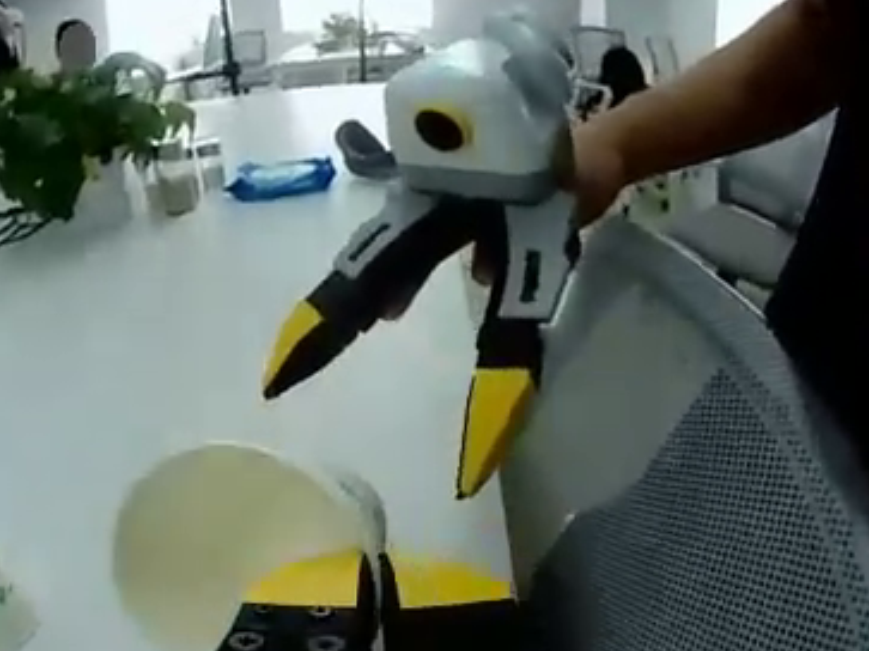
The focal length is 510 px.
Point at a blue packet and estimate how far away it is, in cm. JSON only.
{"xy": [305, 175], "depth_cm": 80.4}
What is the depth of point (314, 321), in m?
0.241
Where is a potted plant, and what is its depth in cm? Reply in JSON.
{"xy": [56, 128], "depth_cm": 59.0}
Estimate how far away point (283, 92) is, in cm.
180.2
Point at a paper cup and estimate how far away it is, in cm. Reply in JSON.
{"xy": [216, 518], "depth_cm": 11.3}
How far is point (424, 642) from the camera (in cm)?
6.7
